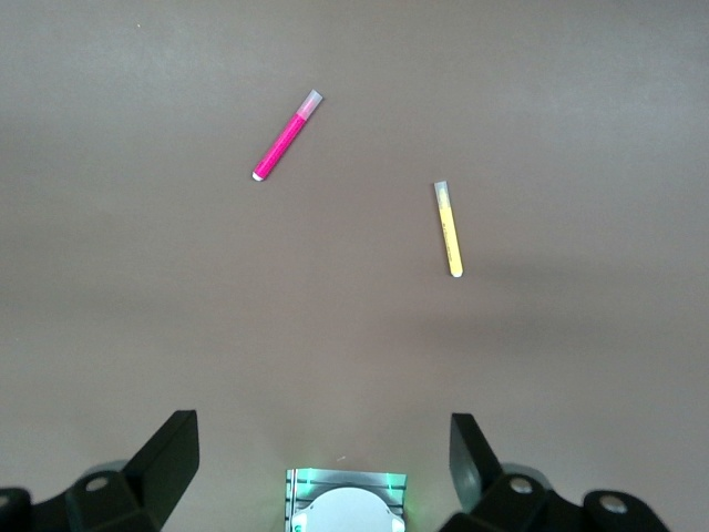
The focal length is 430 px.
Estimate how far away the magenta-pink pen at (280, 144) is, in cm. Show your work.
Real size ≈ 13.2 cm
Opposite edges: (256, 179), (317, 93)
Size in pixels = sqrt((317 - 256)^2 + (179 - 93)^2) = 105 px
Depth = focal length * real size / size in pixels = 430 * 13.2 / 105 = 54.1 cm
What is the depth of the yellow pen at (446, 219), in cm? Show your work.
Real size ≈ 13.0 cm
Opposite edges: (440, 182), (457, 276)
Size in pixels = sqrt((457 - 440)^2 + (276 - 182)^2) = 96 px
Depth = focal length * real size / size in pixels = 430 * 13.0 / 96 = 58.2 cm
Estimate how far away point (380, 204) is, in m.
0.57
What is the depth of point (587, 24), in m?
0.52
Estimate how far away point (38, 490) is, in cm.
70.0
